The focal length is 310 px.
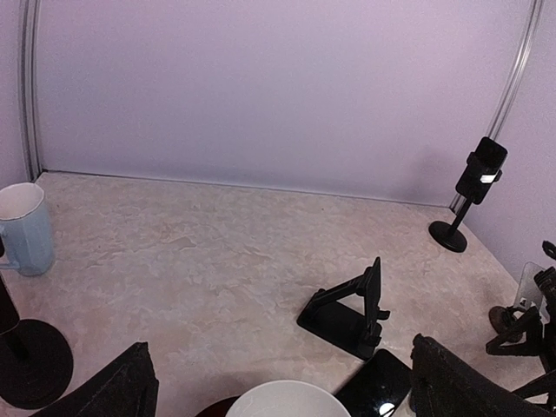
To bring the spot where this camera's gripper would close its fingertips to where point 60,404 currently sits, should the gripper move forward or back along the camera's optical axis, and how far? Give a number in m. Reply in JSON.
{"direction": "back", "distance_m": 0.043}

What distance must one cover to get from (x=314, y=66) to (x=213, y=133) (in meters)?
0.249

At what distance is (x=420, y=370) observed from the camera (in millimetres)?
86

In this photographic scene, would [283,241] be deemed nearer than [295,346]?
No

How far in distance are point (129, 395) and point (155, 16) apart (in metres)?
0.583

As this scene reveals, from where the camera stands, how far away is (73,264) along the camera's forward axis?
37.0 cm

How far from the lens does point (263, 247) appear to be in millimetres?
514

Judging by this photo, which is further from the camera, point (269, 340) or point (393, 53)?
point (393, 53)

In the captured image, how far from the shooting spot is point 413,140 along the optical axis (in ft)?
2.398

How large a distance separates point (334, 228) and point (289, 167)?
0.183 metres

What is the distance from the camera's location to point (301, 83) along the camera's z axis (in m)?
0.593

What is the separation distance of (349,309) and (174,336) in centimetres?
24.8

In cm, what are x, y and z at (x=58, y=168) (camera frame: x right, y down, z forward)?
(-49.5, -9.2, 56.3)

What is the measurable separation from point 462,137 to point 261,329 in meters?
0.766

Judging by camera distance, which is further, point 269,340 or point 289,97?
point 289,97

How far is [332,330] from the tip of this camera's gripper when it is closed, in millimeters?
324

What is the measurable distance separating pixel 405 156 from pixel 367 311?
1.796ft

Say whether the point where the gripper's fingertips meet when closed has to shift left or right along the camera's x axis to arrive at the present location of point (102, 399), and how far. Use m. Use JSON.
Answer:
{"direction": "left", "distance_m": 0.047}

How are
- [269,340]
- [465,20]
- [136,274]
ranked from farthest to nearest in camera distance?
1. [465,20]
2. [136,274]
3. [269,340]

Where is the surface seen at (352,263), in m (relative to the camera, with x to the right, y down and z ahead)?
(0.130, 0.097, 0.531)

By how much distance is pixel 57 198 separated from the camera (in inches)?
18.54

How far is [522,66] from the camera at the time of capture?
0.636m

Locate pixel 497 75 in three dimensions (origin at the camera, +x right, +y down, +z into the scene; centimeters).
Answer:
(62.4, -38.2, 66.4)

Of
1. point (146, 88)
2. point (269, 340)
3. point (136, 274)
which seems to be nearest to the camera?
point (269, 340)

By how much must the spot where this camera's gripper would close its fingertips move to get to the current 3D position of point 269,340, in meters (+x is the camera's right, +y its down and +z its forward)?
(-0.013, 0.115, 0.268)

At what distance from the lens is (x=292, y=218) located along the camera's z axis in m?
0.608

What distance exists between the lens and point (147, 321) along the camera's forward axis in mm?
339
